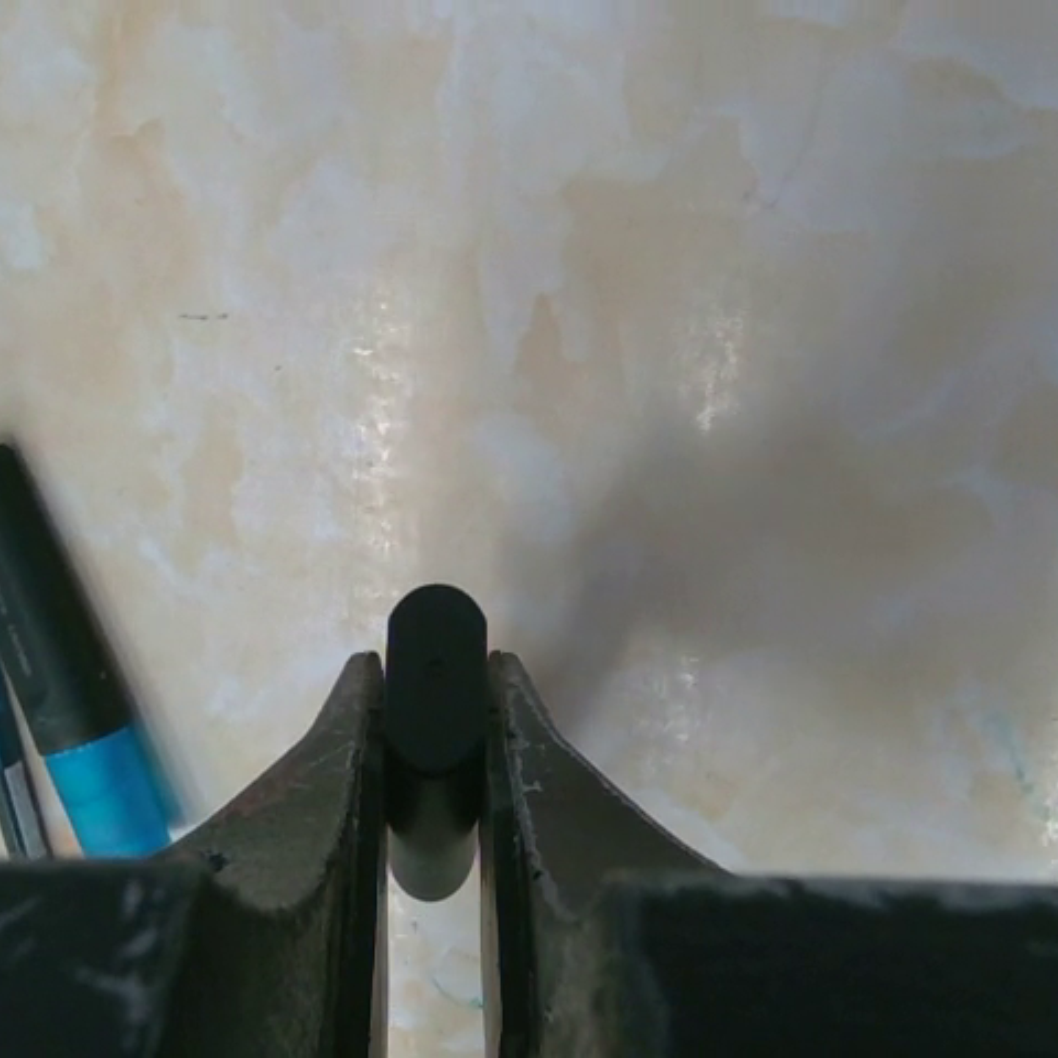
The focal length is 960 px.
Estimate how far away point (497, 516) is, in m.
0.169
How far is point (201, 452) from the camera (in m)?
0.198
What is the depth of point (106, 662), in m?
0.233
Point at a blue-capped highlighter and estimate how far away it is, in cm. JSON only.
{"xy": [45, 629], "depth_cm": 22.1}
